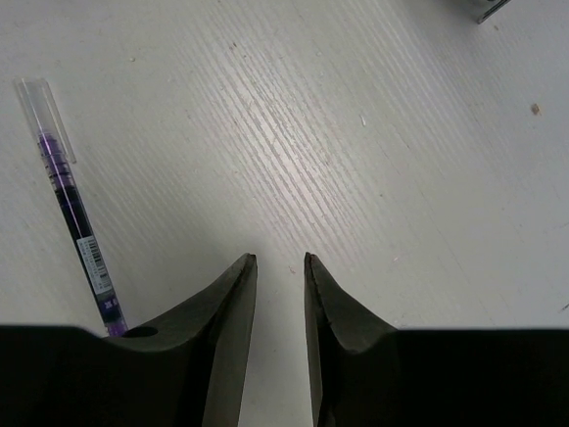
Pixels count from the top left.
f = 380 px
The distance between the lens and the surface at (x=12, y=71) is 198 millimetres.
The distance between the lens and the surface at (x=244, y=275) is 121 millimetres.
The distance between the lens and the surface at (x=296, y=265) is 218 millimetres.
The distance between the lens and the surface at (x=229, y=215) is 213 millimetres.
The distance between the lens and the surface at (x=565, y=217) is 238 millimetres.
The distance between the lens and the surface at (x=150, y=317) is 209 millimetres.
